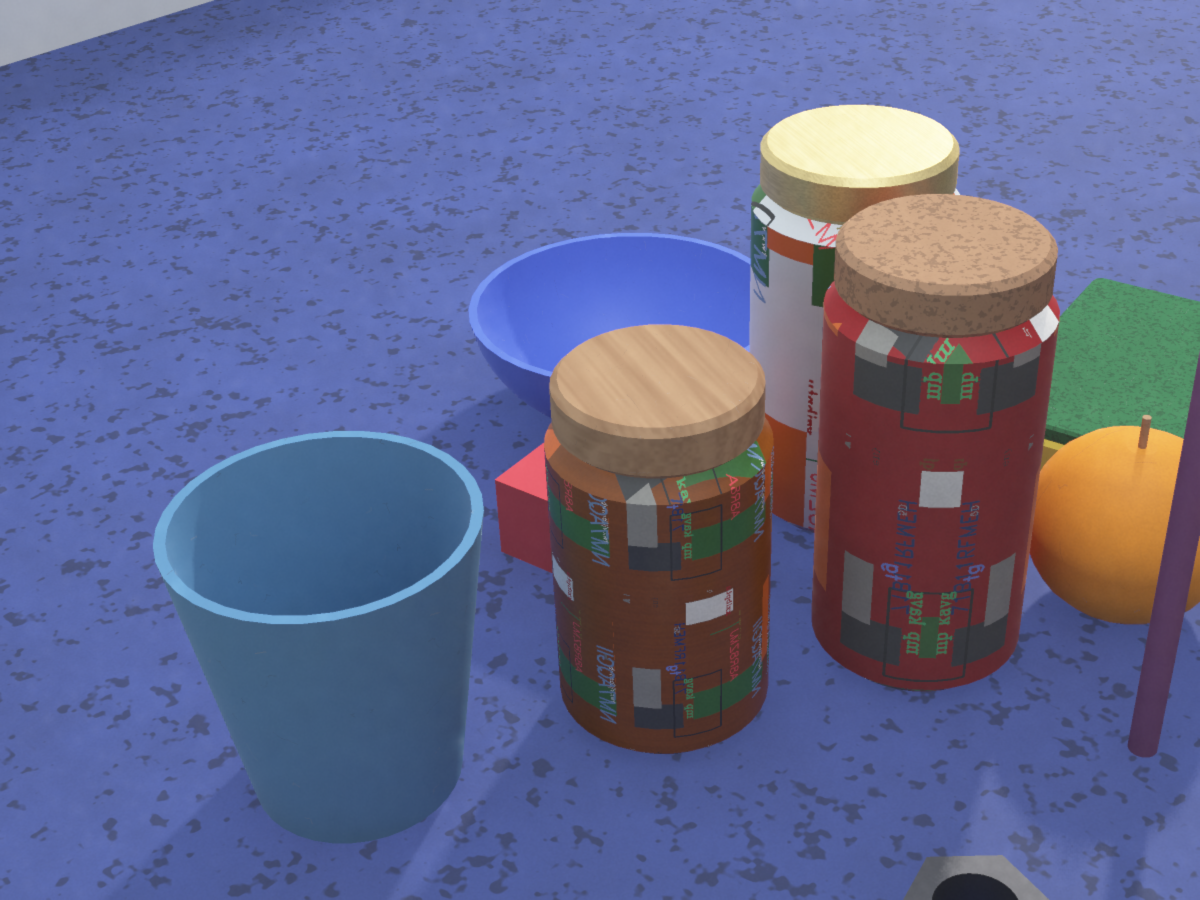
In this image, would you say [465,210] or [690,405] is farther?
[465,210]

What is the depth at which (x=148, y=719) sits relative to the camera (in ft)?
1.604

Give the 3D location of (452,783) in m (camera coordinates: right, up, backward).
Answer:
(-0.040, -0.091, -0.458)

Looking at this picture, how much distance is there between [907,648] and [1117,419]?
0.139 meters

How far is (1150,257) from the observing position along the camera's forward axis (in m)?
0.706

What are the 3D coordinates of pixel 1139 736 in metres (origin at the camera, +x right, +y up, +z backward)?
(0.147, -0.078, -0.457)

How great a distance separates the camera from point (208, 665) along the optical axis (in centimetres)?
41.5

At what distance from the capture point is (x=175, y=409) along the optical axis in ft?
2.078

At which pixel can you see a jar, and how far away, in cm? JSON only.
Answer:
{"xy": [931, 437], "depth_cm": 43.1}

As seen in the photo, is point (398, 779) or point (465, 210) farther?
point (465, 210)

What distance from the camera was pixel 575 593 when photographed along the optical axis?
0.444 metres

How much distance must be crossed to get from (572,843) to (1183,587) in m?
0.171

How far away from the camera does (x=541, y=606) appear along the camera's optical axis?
1.725ft

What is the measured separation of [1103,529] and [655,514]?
0.143m

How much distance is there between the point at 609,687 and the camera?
45.3 cm

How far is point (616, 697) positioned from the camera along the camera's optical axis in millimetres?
453

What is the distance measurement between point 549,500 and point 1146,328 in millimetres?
275

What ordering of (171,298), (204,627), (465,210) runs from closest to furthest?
(204,627)
(171,298)
(465,210)
